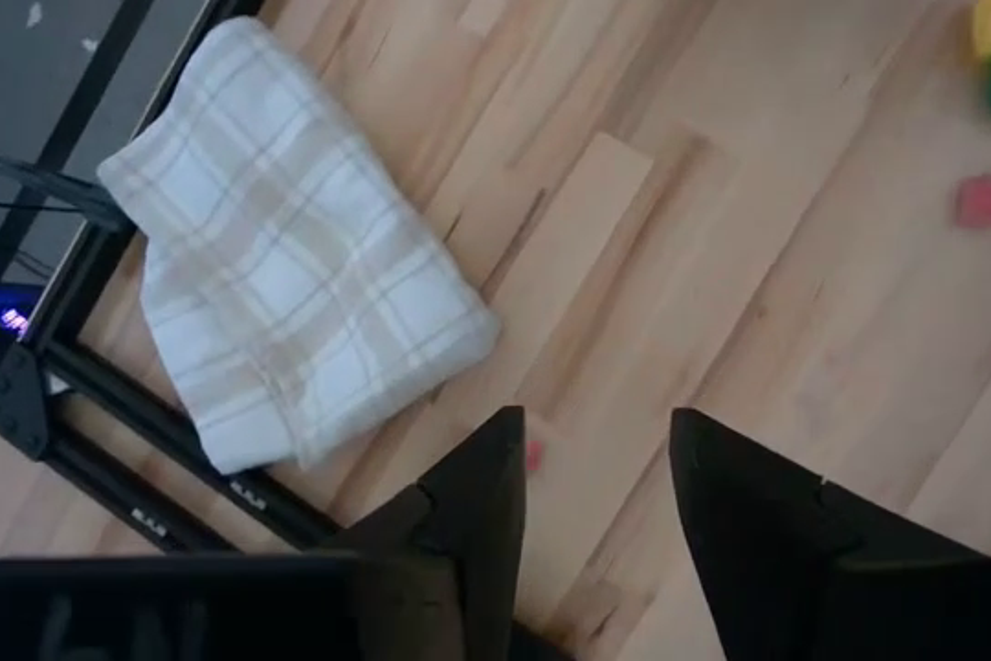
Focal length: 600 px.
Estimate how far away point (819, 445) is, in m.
0.352
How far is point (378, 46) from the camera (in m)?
0.396
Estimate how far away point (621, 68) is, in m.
0.373
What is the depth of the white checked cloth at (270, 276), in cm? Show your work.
Real span ≈ 22.6 cm
Edges: (157, 120), (377, 423)
Apparent span = √((377 - 157)² + (423 - 120)²) = 374 px
Distance = focal length · real span / apparent span = 600 · 22.6 / 374 = 36.3 cm
